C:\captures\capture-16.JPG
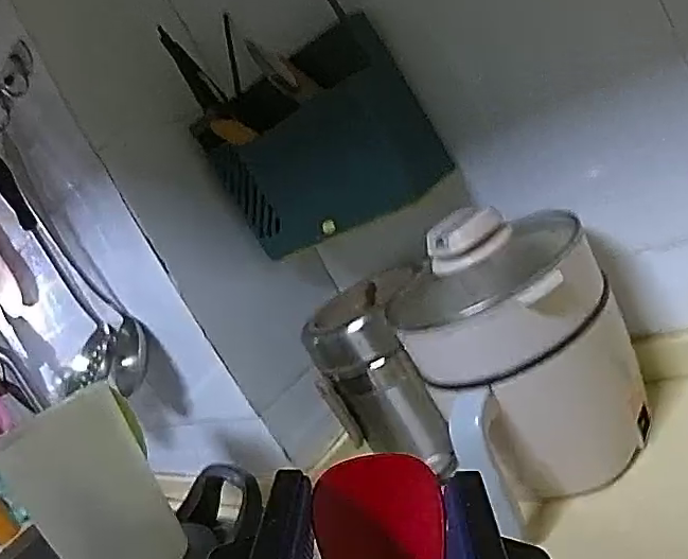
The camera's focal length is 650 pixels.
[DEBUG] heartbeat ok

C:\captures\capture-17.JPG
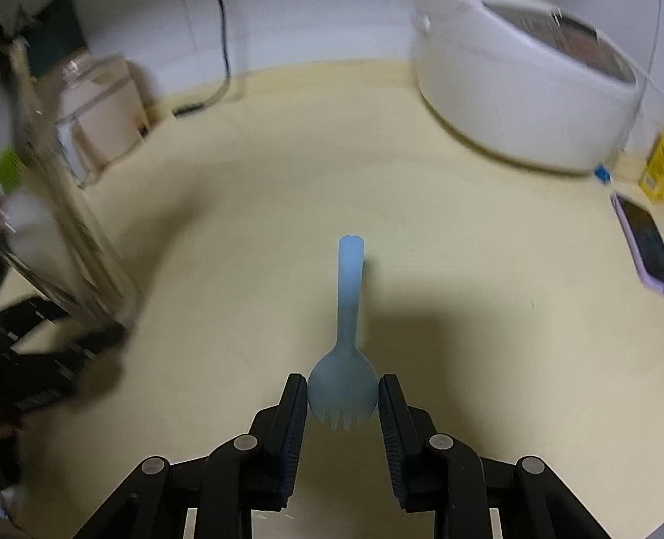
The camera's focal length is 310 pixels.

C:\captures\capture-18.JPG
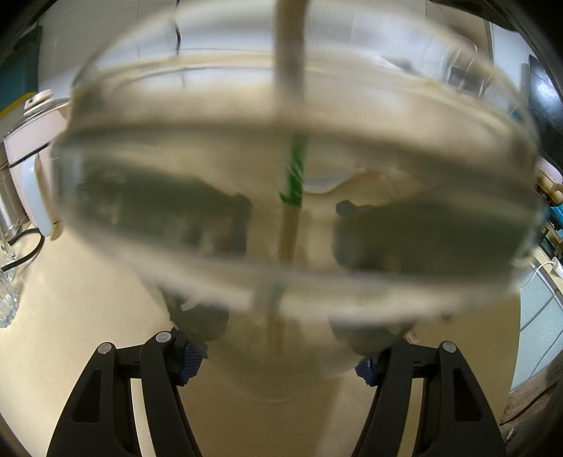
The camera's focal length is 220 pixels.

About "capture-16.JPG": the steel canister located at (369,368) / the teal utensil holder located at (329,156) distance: 19.0 cm
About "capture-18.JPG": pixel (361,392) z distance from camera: 11.2 cm
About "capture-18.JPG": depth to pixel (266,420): 9.9 cm
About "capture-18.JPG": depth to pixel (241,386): 11.3 cm
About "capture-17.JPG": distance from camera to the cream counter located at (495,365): 17.7 cm
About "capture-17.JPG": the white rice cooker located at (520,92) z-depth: 22.0 cm
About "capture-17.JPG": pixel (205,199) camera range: 31.7 cm
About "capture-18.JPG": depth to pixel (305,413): 10.3 cm
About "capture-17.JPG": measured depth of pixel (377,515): 12.9 cm
